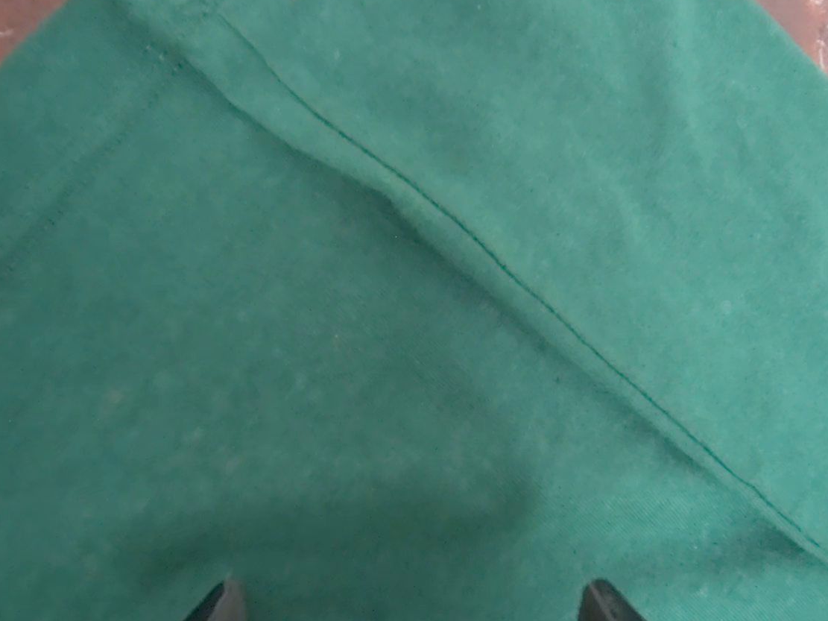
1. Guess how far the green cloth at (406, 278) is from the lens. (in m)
0.111
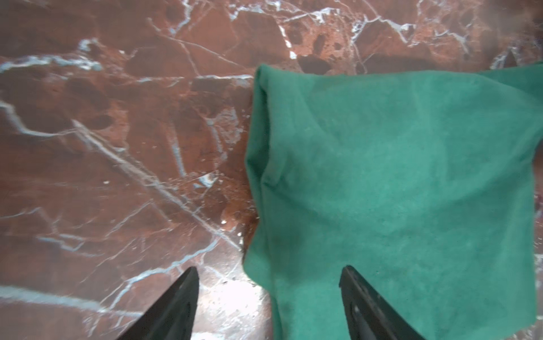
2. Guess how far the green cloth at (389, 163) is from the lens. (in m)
0.135
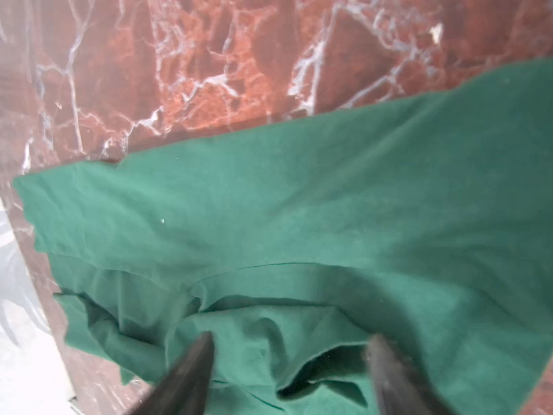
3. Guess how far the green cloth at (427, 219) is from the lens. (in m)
0.110
